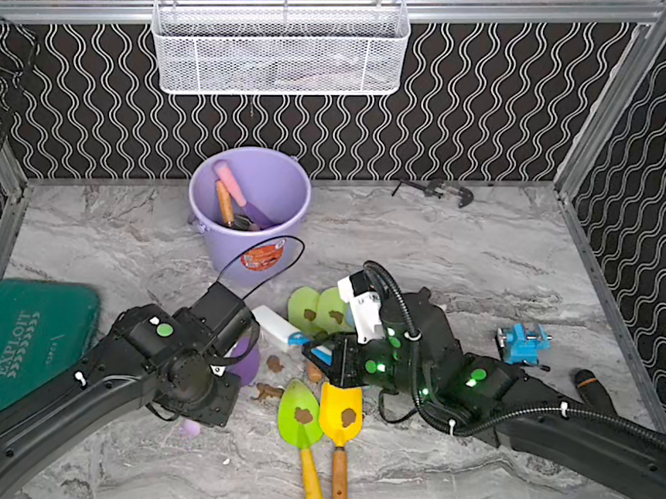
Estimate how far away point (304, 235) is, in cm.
115.4
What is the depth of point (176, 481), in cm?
85.4
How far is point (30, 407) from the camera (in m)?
0.475
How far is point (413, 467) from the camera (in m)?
0.867
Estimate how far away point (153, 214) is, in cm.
117.8
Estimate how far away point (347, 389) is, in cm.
72.1
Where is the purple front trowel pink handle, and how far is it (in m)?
(257, 217), 1.128 m
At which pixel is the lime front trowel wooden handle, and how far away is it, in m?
(226, 202), 1.041 m
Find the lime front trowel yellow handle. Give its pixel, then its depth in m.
(298, 416), 0.909 m
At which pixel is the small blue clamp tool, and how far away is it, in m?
(525, 346), 0.944 m
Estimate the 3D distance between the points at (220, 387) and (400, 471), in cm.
34.0
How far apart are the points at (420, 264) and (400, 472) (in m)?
0.398
